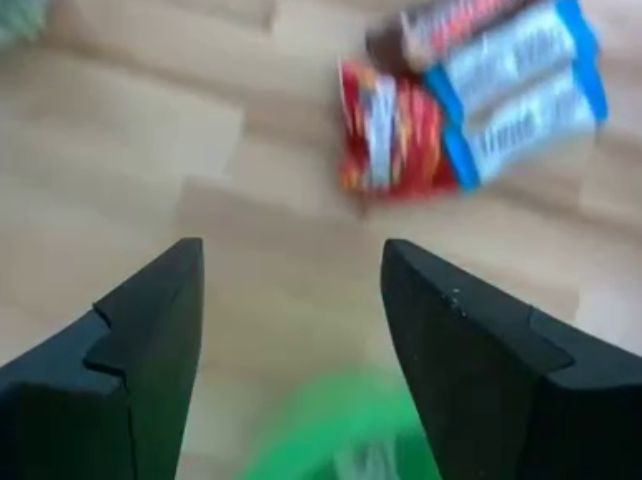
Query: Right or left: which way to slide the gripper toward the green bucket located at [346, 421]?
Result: right
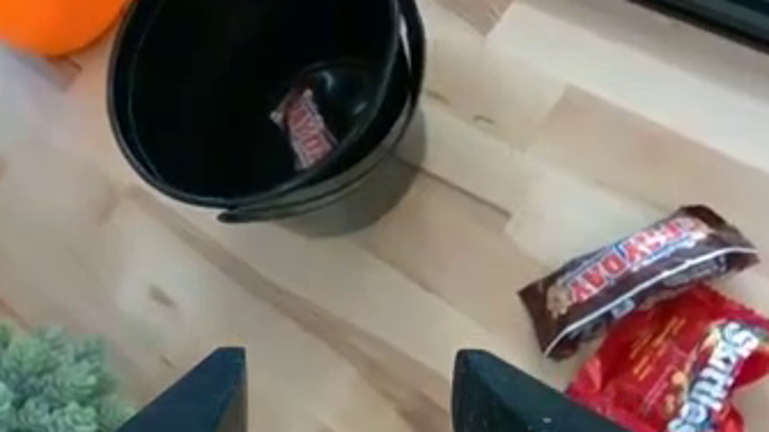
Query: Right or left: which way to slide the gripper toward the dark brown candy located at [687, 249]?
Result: right
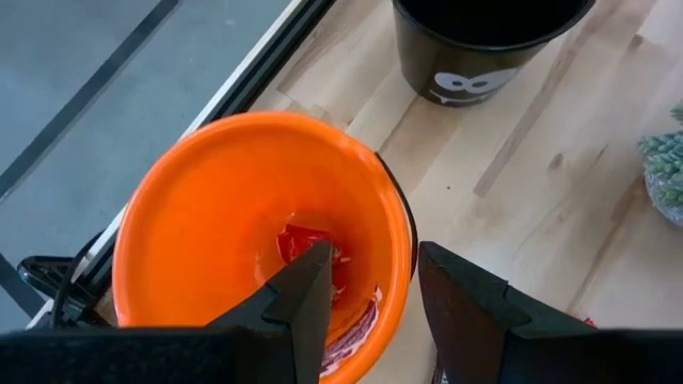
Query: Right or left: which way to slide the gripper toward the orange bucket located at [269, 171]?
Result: left
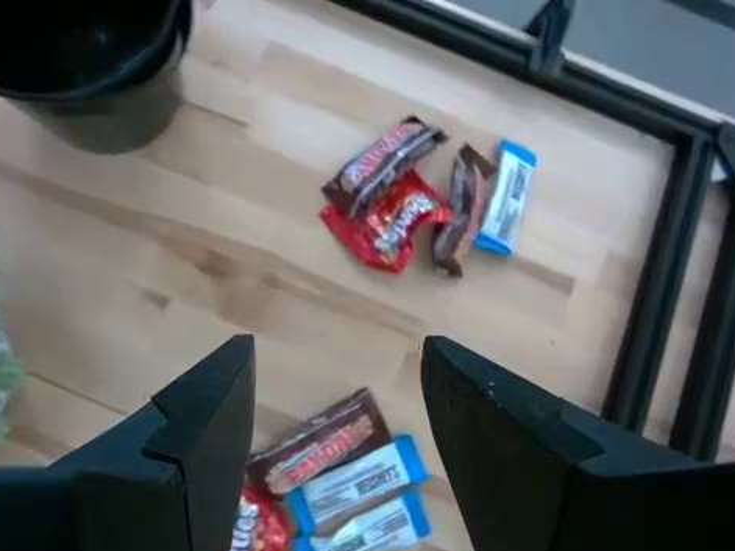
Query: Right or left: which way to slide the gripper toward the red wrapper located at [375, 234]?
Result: right
